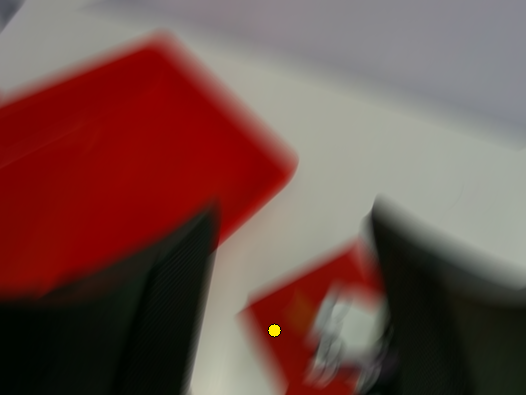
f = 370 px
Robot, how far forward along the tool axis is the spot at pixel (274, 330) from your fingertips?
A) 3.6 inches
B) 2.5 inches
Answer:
B
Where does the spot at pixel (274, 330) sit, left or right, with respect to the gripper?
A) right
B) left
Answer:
B
